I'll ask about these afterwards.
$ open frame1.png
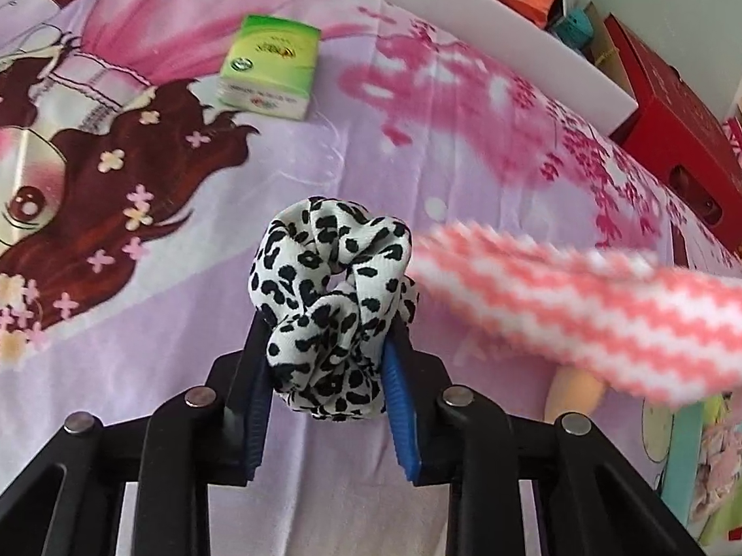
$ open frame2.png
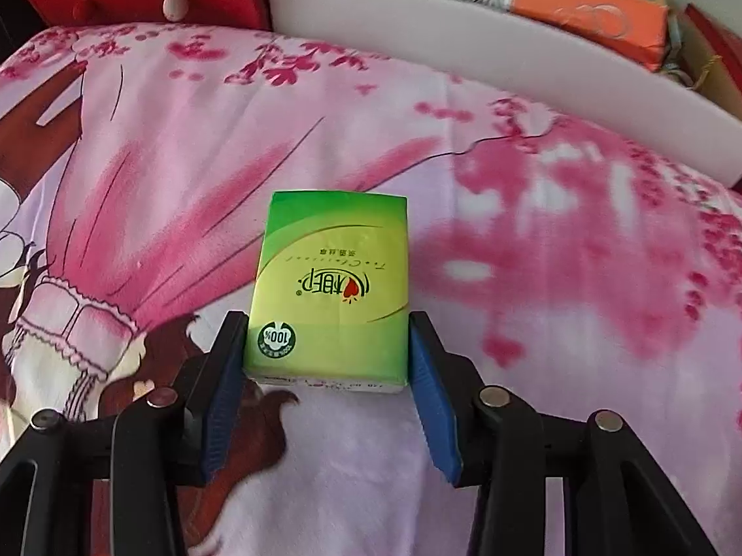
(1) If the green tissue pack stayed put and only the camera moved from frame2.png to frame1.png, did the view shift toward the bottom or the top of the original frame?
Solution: the bottom
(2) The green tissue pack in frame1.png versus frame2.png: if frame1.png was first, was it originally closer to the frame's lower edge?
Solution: no
